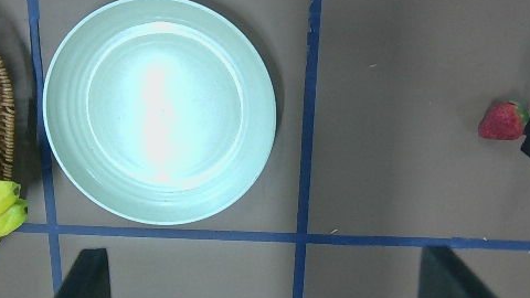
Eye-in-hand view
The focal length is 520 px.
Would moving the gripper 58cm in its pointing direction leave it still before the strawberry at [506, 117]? No
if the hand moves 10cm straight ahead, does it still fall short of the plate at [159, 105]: Yes
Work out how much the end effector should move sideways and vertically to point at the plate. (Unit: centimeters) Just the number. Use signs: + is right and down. -7.7, -0.1
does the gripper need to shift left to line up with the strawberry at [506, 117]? No
